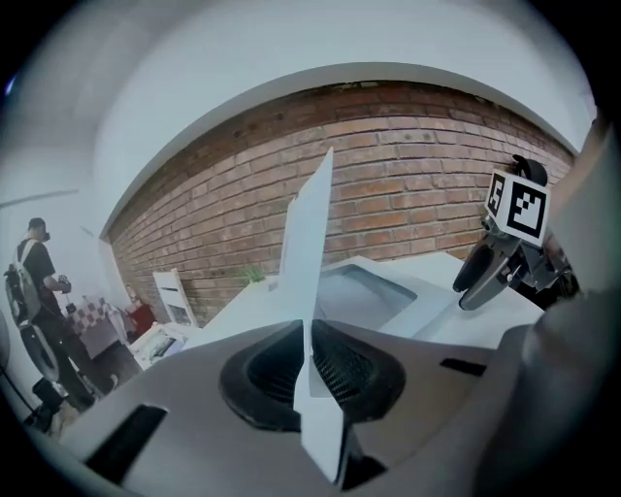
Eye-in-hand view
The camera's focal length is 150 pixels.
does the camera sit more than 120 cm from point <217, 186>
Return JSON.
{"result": false}
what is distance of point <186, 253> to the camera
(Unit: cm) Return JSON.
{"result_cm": 67.8}
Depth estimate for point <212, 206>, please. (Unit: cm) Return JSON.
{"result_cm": 57.9}
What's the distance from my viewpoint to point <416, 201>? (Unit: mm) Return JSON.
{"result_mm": 445}
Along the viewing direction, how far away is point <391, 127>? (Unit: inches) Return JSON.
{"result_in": 15.4}
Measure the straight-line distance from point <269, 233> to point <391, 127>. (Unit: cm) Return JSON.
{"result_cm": 61.2}
